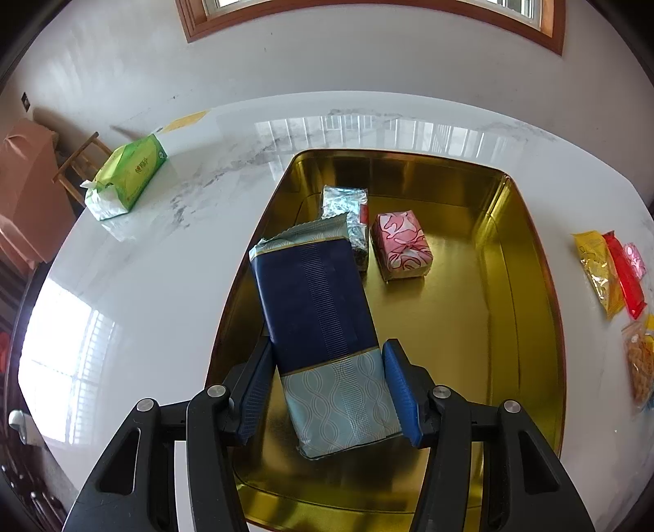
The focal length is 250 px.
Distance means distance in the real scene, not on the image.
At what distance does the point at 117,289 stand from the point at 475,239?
0.349 m

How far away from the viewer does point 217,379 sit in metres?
0.104

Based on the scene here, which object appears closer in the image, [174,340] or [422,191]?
[174,340]

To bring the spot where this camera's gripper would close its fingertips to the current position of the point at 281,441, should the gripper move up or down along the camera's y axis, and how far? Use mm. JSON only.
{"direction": "down", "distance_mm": 62}

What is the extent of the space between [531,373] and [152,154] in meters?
0.501

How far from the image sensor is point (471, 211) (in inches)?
7.53

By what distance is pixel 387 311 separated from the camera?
160mm

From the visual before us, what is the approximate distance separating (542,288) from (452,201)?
0.361 feet

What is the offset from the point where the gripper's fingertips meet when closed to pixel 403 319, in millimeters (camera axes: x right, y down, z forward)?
(49, -7, 26)

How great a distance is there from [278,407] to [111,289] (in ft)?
0.741

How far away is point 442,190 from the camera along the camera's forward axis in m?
0.183

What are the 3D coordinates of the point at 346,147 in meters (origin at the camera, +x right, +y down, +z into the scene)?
(0.022, -0.150, 0.264)

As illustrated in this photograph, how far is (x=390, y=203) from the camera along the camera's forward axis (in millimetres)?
202

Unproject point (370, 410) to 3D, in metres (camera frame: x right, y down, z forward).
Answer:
(0.019, 0.060, 0.102)

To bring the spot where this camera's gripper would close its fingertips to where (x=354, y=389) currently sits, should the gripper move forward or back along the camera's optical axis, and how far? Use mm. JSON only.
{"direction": "back", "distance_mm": 26}

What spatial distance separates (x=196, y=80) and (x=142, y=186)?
3.008 feet

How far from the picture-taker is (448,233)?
0.610 feet

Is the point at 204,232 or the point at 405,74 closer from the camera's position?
the point at 204,232

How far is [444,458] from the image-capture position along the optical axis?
0.046 metres

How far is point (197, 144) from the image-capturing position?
1.083 feet

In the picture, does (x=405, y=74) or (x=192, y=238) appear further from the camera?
(x=405, y=74)

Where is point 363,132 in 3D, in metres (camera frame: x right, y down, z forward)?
(0.046, -0.183, 0.280)

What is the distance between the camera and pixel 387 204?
202 mm

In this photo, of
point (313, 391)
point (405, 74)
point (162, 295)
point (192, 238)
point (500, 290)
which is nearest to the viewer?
point (313, 391)

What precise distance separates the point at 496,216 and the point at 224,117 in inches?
18.34

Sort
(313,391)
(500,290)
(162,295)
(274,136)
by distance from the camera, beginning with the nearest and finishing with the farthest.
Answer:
(313,391) → (500,290) → (162,295) → (274,136)

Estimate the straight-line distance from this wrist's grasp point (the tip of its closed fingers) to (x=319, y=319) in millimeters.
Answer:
24
